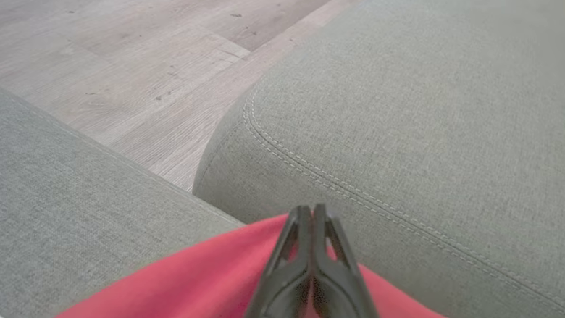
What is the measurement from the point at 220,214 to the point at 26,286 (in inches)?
4.02

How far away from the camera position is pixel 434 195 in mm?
290

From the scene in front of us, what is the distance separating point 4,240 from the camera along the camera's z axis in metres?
0.170

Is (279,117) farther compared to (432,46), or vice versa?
(432,46)

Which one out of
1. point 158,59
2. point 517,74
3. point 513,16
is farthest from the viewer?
point 158,59

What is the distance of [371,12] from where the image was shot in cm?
50.7

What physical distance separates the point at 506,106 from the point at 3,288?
436 millimetres

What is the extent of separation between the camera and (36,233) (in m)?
0.176

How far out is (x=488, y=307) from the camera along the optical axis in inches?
10.63

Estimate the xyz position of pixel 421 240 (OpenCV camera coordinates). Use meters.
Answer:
(0.115, 0.067, 0.283)

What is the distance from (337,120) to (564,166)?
228mm

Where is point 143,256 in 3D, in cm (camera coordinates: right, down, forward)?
(-7.0, 4.9, 18.3)

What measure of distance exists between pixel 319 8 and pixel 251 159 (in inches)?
45.30

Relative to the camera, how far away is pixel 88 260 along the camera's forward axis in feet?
0.565

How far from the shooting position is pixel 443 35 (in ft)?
1.533

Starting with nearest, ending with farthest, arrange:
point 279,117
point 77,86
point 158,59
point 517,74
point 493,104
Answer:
point 279,117, point 493,104, point 517,74, point 77,86, point 158,59

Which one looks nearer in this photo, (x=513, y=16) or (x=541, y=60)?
(x=541, y=60)

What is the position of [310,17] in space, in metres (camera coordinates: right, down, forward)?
(0.098, -0.483, 1.262)

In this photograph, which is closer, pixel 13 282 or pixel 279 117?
pixel 13 282

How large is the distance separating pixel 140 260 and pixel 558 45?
68.3 cm

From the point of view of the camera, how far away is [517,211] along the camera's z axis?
0.938 feet

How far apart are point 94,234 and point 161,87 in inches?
28.31

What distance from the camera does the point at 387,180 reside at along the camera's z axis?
0.297 metres
